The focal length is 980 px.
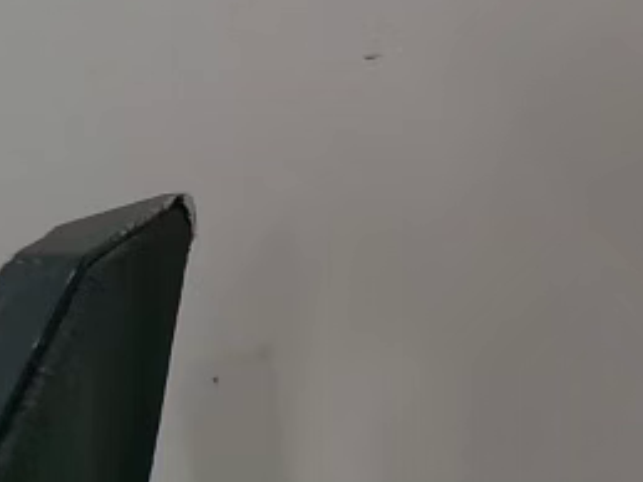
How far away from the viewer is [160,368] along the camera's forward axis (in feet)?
0.317

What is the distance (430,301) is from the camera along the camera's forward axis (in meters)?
0.131

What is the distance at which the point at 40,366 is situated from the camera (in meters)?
0.070

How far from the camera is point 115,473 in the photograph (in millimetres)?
82

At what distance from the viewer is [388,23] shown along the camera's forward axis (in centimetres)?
14.5

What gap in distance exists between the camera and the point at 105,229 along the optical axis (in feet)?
0.292

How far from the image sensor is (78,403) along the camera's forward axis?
74mm

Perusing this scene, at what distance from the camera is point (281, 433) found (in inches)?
5.20

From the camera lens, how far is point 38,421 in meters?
0.068
